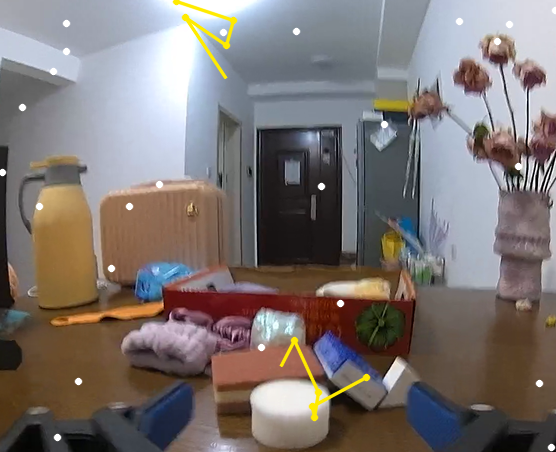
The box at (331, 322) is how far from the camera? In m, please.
0.43 meters
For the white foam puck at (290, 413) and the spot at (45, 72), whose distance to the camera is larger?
The spot at (45, 72)
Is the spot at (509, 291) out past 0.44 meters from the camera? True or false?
True
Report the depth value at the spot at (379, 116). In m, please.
3.25 meters
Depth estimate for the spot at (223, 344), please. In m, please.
0.40 meters
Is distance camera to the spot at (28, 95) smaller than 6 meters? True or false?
True
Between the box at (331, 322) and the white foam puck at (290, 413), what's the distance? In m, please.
0.20 meters
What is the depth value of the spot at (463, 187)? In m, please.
1.84 meters
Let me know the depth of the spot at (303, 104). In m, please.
5.06 meters
